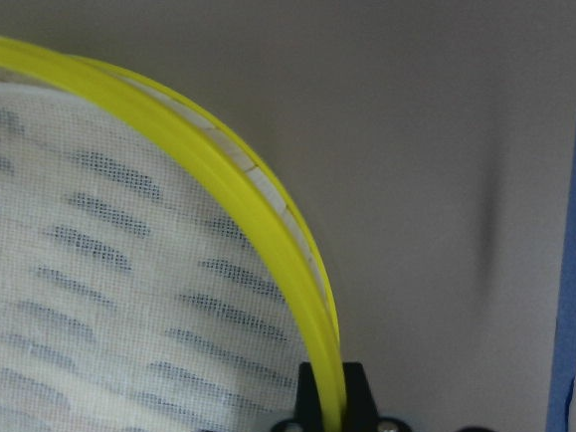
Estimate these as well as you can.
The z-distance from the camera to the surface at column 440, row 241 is 0.18 metres.
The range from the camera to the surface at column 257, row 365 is 0.16 metres.
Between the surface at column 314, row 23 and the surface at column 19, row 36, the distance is 0.11 metres.
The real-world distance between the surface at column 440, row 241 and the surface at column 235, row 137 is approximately 0.09 metres.
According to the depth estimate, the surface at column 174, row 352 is 0.16 metres from the camera.
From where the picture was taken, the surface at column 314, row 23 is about 0.17 metres away.
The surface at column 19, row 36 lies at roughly 0.17 metres from the camera.
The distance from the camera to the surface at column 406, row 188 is 0.17 metres.
